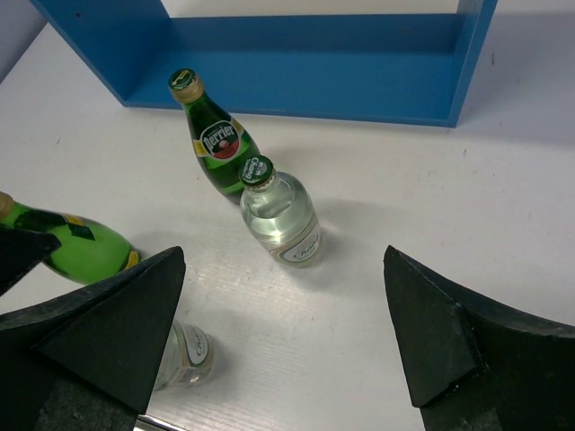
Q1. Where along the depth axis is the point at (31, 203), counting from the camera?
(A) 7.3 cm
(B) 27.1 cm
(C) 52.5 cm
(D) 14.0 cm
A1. C

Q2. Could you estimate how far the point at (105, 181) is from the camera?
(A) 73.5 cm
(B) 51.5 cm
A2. B

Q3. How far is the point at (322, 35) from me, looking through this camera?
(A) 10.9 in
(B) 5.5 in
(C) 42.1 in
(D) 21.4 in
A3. D

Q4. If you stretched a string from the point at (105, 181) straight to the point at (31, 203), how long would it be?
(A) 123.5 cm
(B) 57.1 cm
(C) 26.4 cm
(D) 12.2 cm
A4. D

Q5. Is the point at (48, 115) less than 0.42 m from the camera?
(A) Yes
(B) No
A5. B

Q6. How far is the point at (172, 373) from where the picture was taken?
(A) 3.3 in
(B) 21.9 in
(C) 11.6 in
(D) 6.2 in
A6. C

